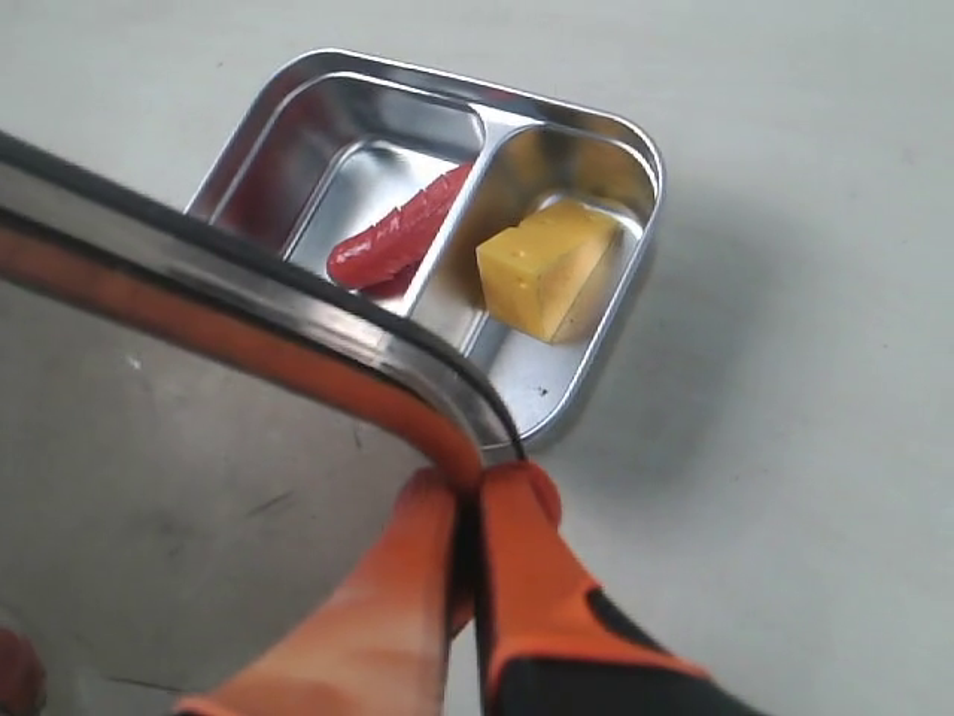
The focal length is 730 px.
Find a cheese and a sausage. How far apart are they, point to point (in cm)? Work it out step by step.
Cheese: pixel (544, 267), depth ≈ 30.8 cm
Sausage: pixel (395, 240), depth ≈ 35.7 cm
Gap across the image ≈ 7.0 cm
Depth gap = 35.7 - 30.8 = 4.9 cm
Straight-line distance = √(gap across the image² + depth gap²) = √(7.0² + 4.9²) = 8.5 cm
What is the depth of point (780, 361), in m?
0.301
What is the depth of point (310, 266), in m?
0.399
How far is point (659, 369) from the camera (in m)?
0.318
